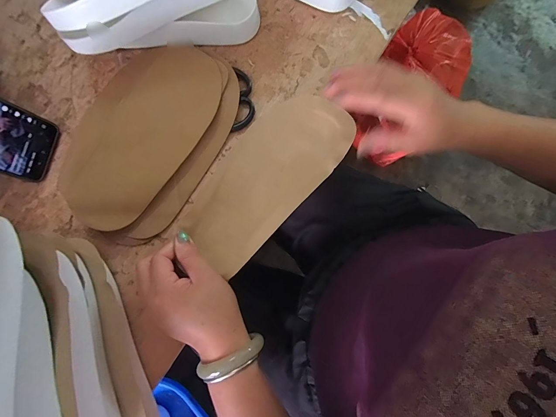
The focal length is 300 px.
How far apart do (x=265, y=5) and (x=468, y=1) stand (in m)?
1.24

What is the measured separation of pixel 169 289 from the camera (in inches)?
10.81

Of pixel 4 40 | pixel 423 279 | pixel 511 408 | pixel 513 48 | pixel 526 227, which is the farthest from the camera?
pixel 513 48

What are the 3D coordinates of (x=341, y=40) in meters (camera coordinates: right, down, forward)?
(0.086, -0.226, 0.405)

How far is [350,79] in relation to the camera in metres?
0.30

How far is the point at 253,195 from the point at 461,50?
967 mm

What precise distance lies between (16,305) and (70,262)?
0.243 ft

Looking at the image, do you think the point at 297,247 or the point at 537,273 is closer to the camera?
the point at 537,273

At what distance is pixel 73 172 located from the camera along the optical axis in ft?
1.19

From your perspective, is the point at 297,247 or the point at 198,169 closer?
the point at 198,169

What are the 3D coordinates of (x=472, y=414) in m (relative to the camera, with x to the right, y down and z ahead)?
(0.103, 0.109, 0.160)

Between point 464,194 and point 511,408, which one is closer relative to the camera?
point 511,408

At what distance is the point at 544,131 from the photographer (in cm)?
31.9

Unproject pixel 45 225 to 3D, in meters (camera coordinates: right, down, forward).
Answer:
(-0.280, 0.021, 0.362)

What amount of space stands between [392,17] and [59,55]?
456 mm

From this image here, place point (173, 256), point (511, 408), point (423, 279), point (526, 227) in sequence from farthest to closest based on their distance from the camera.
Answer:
point (526, 227)
point (173, 256)
point (423, 279)
point (511, 408)

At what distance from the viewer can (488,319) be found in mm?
184

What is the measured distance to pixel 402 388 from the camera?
7.37 inches

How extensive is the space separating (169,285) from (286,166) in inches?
6.96

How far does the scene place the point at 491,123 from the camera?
0.32 meters

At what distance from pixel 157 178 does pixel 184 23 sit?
197 millimetres

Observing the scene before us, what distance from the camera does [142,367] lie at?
1.066ft

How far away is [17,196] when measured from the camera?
14.52 inches
